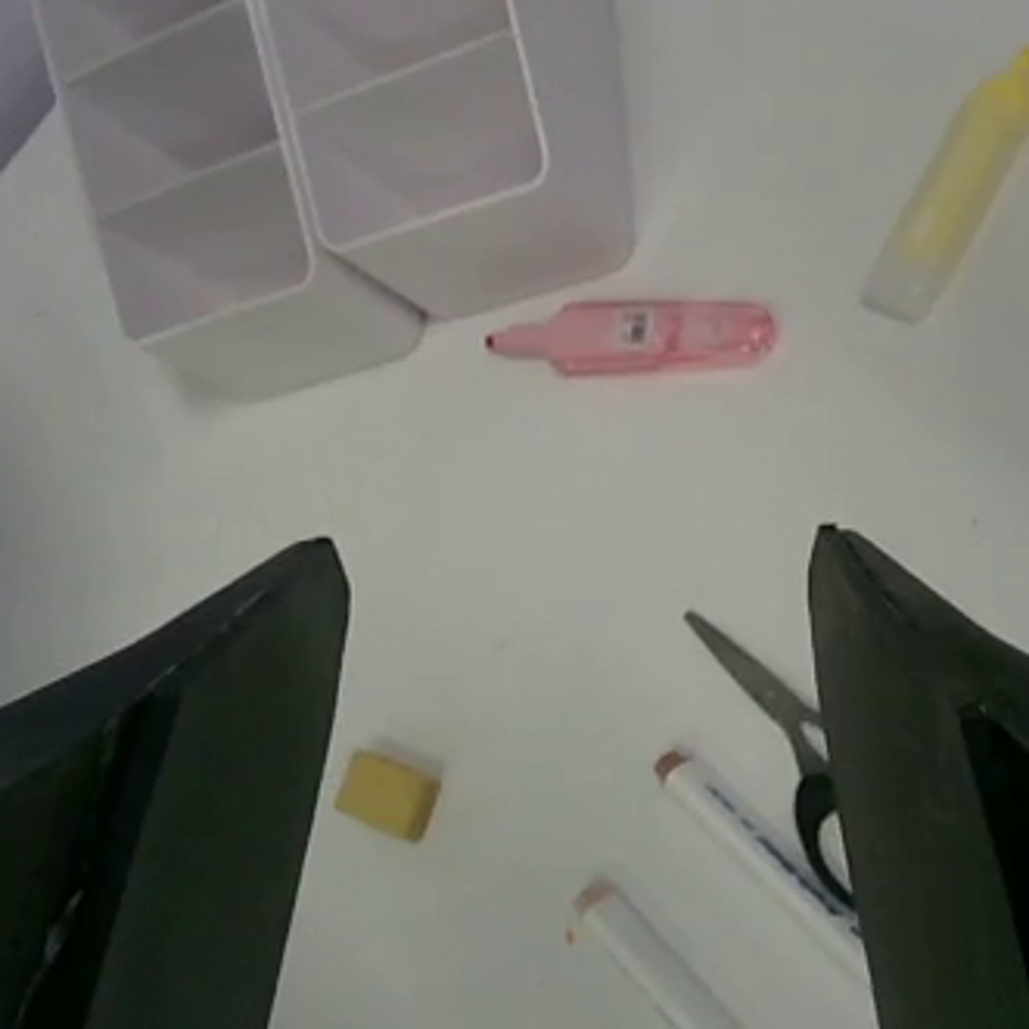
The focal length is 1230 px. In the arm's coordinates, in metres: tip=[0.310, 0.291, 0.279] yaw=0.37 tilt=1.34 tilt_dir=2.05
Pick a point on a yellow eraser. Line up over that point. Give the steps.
Yellow eraser: pixel (387, 794)
Spot straight below the gripper: (963, 805)
Offset right in the picture: about -0.194 m
Offset up in the picture: about 0.014 m
Picture right, in the arm's axes = (cos(yaw), sin(yaw)) = (cos(0.37), sin(0.37)) = (0.932, 0.362)
Picture up, in the arm's axes = (-sin(yaw), cos(yaw)) = (-0.362, 0.932)
Move = offset right * picture right + offset up * picture up = -0.194 * (0.932, 0.362) + 0.014 * (-0.362, 0.932) = (-0.186, -0.057) m
Target = tip + move = (0.310, 0.291) + (-0.186, -0.057) = (0.124, 0.234) m
Distance to move = sqrt((-0.186)^2 + (-0.057)^2) = 0.195 m
Lined up to begin with (within 0.02 m)? 0.195 >= 0.02, so no
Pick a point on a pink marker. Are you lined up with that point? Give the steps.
Pink marker: pixel (635, 337)
Spot straight below the gripper: (963, 805)
Offset right in the picture: about -0.091 m
Offset up in the picture: about 0.162 m
Picture right, in the arm's axes = (cos(yaw), sin(yaw)) = (cos(0.37), sin(0.37)) = (0.932, 0.362)
Picture up, in the arm's axes = (-sin(yaw), cos(yaw)) = (-0.362, 0.932)
Move = offset right * picture right + offset up * picture up = -0.091 * (0.932, 0.362) + 0.162 * (-0.362, 0.932) = (-0.143, 0.118) m
Target = tip + move = (0.310, 0.291) + (-0.143, 0.118) = (0.167, 0.409) m
Distance to move = sqrt((-0.143)^2 + 0.118^2) = 0.185 m
Lined up (within 0.02 m)? 0.185 >= 0.02, so no
